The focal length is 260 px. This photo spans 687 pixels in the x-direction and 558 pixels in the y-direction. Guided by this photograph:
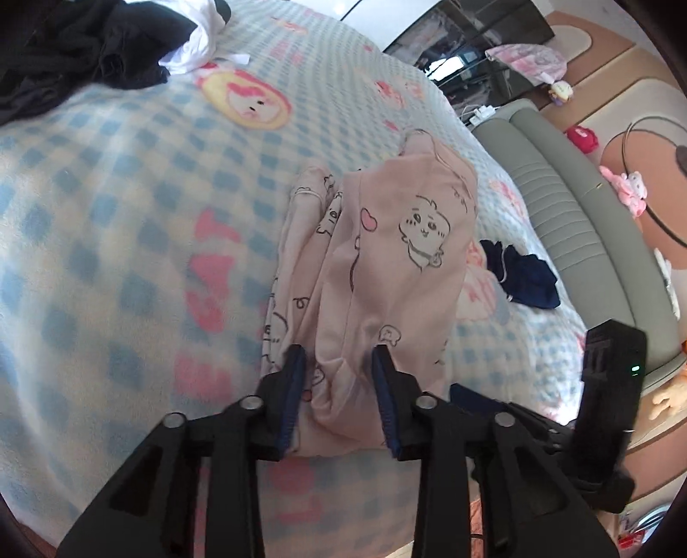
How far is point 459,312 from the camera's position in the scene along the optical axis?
250 millimetres

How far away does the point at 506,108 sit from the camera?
1044 mm

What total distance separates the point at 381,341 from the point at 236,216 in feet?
0.325

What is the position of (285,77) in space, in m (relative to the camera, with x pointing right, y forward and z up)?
(-0.074, 0.288, 0.298)

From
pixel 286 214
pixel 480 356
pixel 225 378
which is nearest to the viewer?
pixel 225 378

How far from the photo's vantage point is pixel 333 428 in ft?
0.342

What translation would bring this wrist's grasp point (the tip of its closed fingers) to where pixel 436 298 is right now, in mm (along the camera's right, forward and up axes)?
(53, 3, 27)

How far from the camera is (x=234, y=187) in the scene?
14.1 cm

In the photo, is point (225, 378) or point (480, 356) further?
point (480, 356)

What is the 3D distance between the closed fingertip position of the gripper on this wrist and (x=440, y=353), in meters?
0.061

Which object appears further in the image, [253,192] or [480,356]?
[480,356]

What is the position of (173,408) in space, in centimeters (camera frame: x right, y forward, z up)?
(-6.1, 7.8, -4.7)

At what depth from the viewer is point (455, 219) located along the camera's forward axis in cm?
13.8

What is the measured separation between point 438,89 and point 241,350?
49.74 inches

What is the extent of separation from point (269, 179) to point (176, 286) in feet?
0.334

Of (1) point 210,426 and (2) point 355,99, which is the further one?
(2) point 355,99

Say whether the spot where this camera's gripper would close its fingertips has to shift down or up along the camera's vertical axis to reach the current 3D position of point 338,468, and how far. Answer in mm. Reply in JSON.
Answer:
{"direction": "down", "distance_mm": 56}

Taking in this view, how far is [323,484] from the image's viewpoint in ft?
0.325

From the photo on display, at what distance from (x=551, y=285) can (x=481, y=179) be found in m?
0.401

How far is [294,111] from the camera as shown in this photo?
0.243m

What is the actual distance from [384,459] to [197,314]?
12.4cm

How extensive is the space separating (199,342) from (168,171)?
0.093 metres

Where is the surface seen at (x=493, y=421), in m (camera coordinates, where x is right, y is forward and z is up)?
(0.048, 0.063, -0.042)

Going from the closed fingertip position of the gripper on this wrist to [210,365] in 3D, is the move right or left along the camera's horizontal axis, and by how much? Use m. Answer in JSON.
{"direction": "left", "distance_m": 0.051}

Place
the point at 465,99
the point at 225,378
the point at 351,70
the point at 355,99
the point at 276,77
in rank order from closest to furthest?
the point at 225,378 → the point at 276,77 → the point at 355,99 → the point at 351,70 → the point at 465,99

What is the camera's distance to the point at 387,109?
509 mm

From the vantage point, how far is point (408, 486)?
0.126m
